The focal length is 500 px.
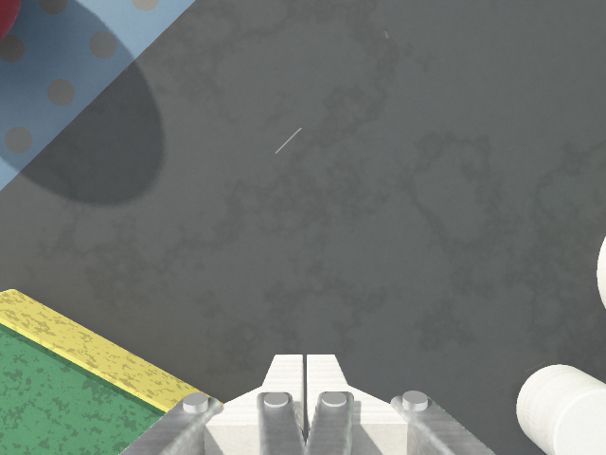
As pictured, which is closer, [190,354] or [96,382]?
[96,382]

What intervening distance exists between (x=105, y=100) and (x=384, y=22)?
0.337 ft

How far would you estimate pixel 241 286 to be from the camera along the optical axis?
182mm

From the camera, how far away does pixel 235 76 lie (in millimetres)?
178

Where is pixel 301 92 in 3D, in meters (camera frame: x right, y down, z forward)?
(-0.001, -0.048, 0.179)

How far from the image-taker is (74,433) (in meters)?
0.146

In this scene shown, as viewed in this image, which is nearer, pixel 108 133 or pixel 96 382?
pixel 96 382

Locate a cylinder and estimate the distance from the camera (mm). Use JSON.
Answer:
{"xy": [563, 411], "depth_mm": 164}

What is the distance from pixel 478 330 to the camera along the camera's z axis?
18.8 cm

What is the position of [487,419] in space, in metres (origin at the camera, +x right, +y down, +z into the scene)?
(0.070, 0.073, 0.190)

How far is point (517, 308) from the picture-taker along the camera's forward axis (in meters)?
0.189

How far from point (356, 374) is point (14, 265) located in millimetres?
128

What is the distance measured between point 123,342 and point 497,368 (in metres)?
0.139

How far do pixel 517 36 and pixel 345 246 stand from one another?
0.099 m

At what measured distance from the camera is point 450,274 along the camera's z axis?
0.186m

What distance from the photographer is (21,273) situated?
176 millimetres

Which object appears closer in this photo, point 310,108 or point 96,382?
point 96,382

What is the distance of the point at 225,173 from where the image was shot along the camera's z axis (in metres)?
0.179
